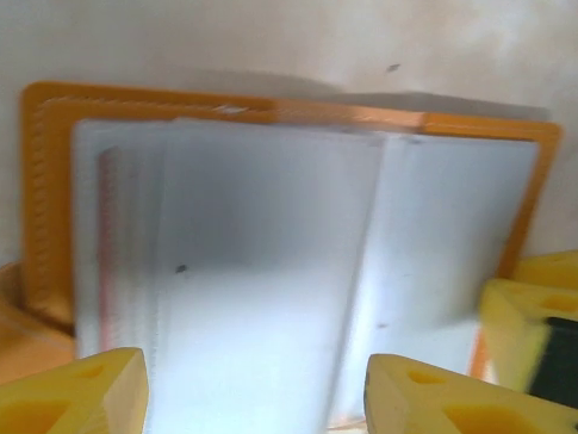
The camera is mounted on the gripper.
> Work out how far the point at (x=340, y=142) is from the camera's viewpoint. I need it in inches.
The camera is 4.7 inches from the point at (x=340, y=142).
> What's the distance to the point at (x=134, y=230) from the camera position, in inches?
Roughly 4.1 inches.
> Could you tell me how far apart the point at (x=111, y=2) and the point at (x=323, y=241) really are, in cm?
Best guess: 7.7 centimetres.
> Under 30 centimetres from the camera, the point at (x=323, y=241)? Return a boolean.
true
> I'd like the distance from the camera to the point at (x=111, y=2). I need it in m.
Around 0.097 metres.
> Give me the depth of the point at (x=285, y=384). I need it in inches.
The camera is 5.4 inches from the point at (x=285, y=384).
